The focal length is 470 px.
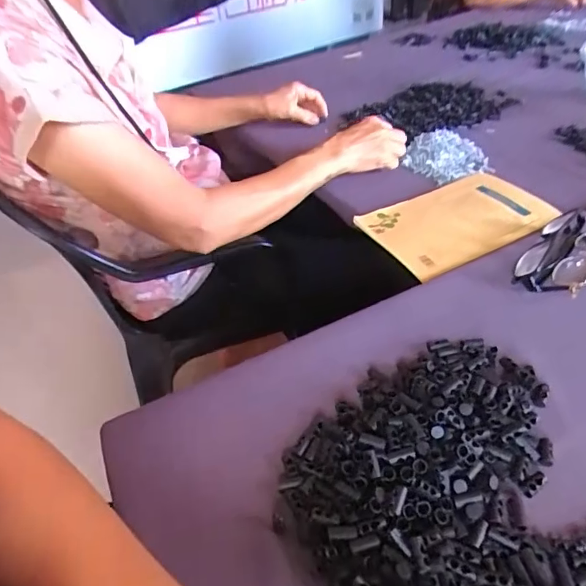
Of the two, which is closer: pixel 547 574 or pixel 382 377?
pixel 547 574

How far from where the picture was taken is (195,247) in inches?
23.10

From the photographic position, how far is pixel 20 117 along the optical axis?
18.21 inches

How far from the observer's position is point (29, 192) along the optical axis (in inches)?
23.44

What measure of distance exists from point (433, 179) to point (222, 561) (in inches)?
22.35

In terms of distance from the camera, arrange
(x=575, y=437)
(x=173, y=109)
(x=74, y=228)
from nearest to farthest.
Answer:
(x=575, y=437) → (x=74, y=228) → (x=173, y=109)

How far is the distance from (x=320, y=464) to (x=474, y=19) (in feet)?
5.24

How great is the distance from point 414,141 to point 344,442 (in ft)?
1.86

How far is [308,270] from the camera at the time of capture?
733 millimetres

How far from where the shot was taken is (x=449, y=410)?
34.0 cm

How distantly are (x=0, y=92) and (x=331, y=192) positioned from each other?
15.52 inches

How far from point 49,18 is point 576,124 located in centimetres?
77.6

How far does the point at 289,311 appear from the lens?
0.77 metres

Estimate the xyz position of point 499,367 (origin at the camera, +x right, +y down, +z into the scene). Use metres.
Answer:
(0.168, 0.060, 0.384)

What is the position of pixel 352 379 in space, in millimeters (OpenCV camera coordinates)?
(50, 72, 395)

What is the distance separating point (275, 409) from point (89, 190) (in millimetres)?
338

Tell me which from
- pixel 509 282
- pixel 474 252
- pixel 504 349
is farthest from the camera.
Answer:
pixel 474 252

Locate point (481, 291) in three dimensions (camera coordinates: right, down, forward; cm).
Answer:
(18.6, -0.2, 46.7)

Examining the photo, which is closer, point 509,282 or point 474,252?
point 509,282

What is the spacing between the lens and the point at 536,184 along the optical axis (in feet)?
2.14

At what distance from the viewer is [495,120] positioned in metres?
0.83

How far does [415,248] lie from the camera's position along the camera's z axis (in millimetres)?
544

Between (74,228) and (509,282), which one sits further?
(74,228)
